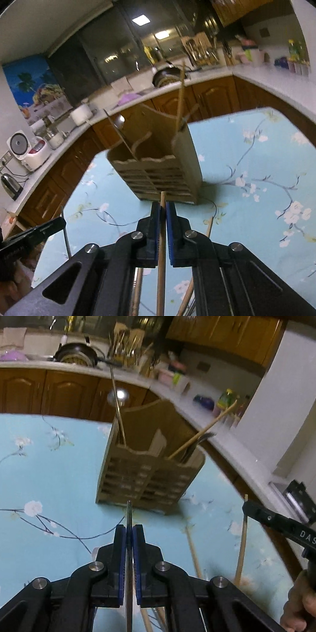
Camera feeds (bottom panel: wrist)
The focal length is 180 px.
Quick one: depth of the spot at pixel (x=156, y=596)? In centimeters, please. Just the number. 6.3
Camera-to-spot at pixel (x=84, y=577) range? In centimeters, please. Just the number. 6.3
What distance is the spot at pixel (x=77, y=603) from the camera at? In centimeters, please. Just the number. 4.9
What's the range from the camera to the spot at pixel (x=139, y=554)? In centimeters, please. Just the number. 8.6
